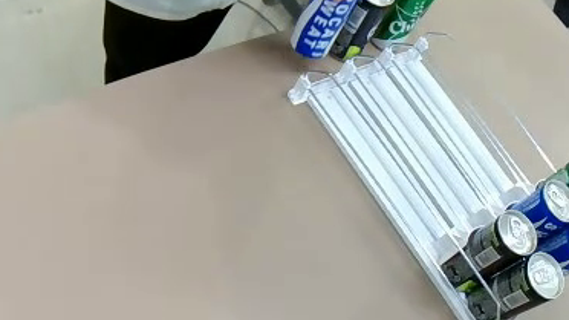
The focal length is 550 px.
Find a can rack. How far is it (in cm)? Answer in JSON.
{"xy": [433, 166], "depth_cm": 72.3}
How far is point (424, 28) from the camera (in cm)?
85.2
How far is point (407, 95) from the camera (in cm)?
76.0
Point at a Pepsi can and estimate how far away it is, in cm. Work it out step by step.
Position in the image: (321, 20)
Edges: (309, 1), (345, 22)
Size in the image = sqrt((345 - 309)**2 + (22 - 1)**2) = 42 px
Actual size ~ 4.8 cm
Distance = focal length * actual size / size in the image = 550 * 4.8 / 42 = 62.9 cm
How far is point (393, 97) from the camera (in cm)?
74.6
